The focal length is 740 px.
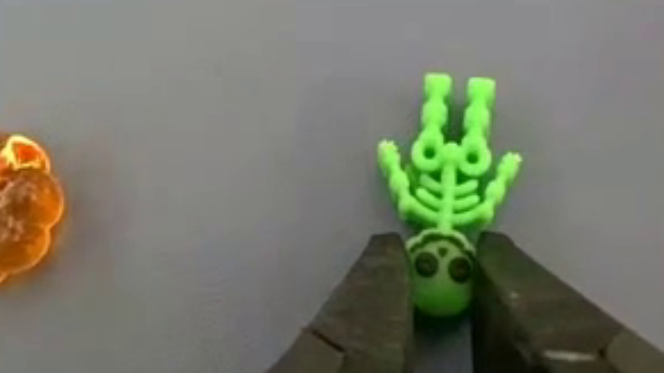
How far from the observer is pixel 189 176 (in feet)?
0.35

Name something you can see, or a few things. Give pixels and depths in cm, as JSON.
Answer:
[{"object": "small green skeleton", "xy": [442, 183], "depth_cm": 10.3}]

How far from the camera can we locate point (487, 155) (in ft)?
0.34

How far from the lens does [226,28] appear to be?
11.3 centimetres

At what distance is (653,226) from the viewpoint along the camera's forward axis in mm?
109

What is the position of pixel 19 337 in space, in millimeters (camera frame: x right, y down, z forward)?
(-42, 20, 103)

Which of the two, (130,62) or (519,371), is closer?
(519,371)

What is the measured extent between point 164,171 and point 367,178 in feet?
0.10

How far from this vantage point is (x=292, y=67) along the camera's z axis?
0.368 feet

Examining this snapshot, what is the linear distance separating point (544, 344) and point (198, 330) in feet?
0.17

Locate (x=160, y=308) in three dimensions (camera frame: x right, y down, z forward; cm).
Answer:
(-2.4, 1.7, 10.5)

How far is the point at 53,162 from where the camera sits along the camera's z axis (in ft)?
0.35

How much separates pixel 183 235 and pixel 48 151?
0.076 ft

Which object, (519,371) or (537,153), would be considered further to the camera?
(537,153)

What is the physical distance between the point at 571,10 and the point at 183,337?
0.08 metres

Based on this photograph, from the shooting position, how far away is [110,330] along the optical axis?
0.340 feet

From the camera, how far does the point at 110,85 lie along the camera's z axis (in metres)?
0.11
